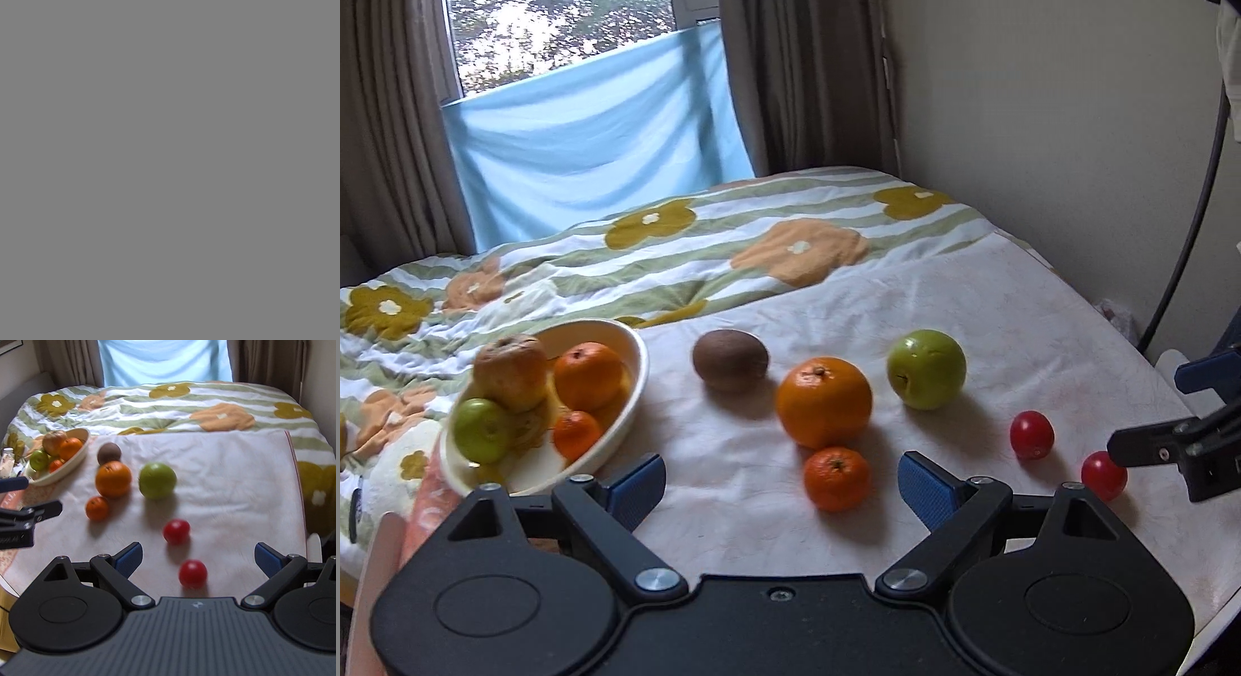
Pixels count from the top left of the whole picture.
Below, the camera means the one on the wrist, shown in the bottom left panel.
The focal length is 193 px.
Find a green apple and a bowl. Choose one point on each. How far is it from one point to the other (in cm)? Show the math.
Green apple: pixel (157, 480), depth ≈ 25.5 cm
Bowl: pixel (73, 464), depth ≈ 32.8 cm
Difference in the image plane ≈ 20.2 cm
Depth difference = 32.8 - 25.5 = 7.3 cm
Total distance = √(difference in the image plane² + depth difference²) = √(20.2² + 7.3²) = 21.5 cm
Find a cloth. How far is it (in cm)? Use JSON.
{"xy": [233, 464], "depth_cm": 32.3}
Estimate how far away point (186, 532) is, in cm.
22.7
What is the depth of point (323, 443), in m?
0.599
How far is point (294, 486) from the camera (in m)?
0.274
